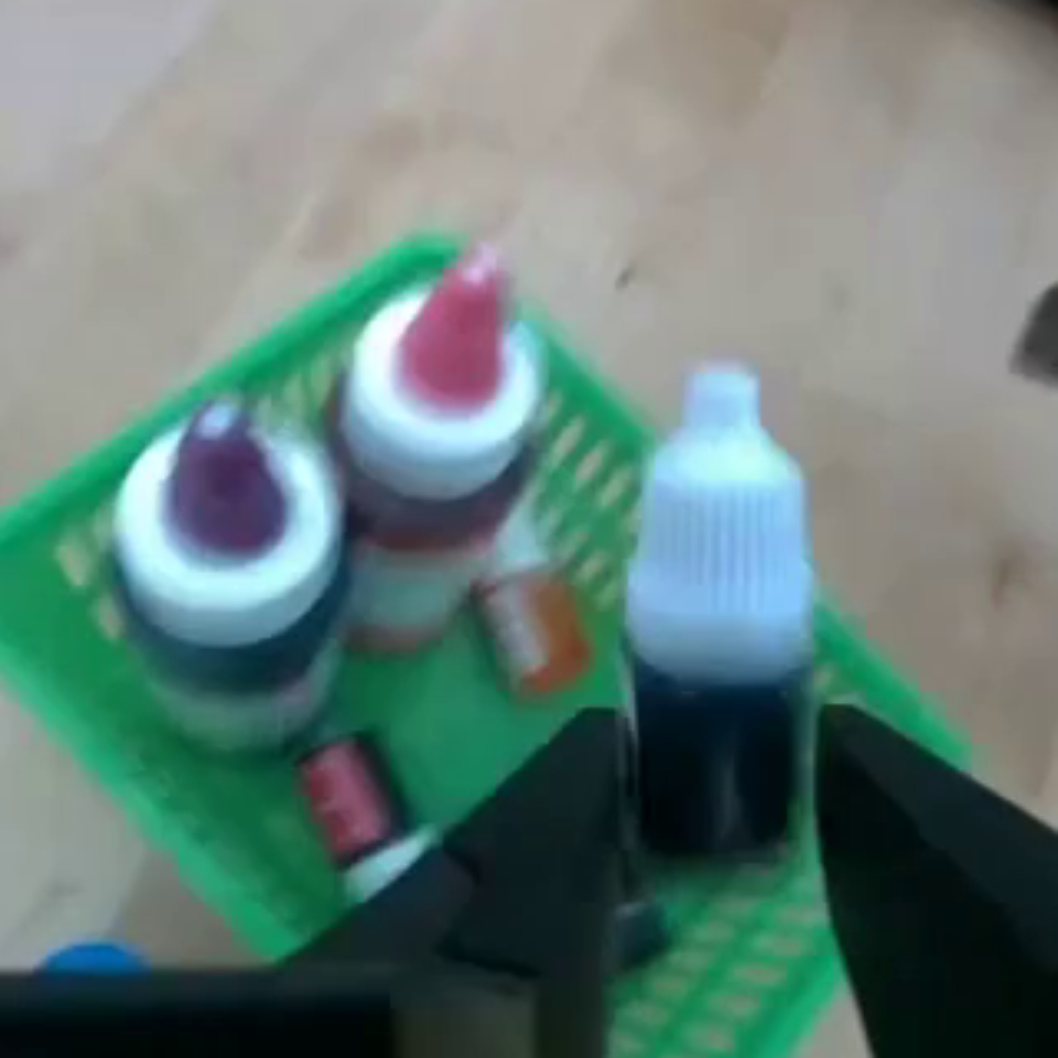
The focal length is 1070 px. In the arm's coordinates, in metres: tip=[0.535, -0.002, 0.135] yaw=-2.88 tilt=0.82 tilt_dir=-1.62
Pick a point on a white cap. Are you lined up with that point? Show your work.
White cap: at (709, 626)
Going straight down, the gripper lands at: (709, 743)
Offset right in the image ≈ -0.006 m
Offset up in the image ≈ 0.007 m
Image right, in the arm's axes = (cos(yaw), sin(yaw)) = (cos(-2.88), sin(-2.88)) = (-0.966, -0.259)
Image up, in the arm's axes = (-sin(yaw), cos(yaw)) = (0.259, -0.966)
Move = offset right × image right + offset up × image up = -0.006 × (-0.966, -0.259) + 0.007 × (0.259, -0.966) = (0.008, -0.005) m
Target = tip + move = (0.535, -0.002) + (0.008, -0.005) = (0.543, -0.007) m
Length of the move = √(0.008² + (-0.005)²) = 0.009 m
Lined up (within 0.02 m)? 0.009 < 0.02, so yes
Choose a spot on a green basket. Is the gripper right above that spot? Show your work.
Green basket: at (87, 626)
Going straight down, the gripper lands at: (709, 743)
Offset right in the image ≈ -0.075 m
Offset up in the image ≈ 0.034 m
Image right, in the arm's axes = (cos(yaw), sin(yaw)) = (cos(-2.88), sin(-2.88)) = (-0.966, -0.259)
Image up, in the arm's axes = (-sin(yaw), cos(yaw)) = (0.259, -0.966)
Move = offset right × image right + offset up × image up = -0.075 × (-0.966, -0.259) + 0.034 × (0.259, -0.966) = (0.081, -0.013) m
Target = tip + move = (0.535, -0.002) + (0.081, -0.013) = (0.616, -0.015) m
Length of the move = √(0.081² + (-0.013)²) = 0.082 m
Lined up (within 0.02 m)? 0.082 ≥ 0.02, so no
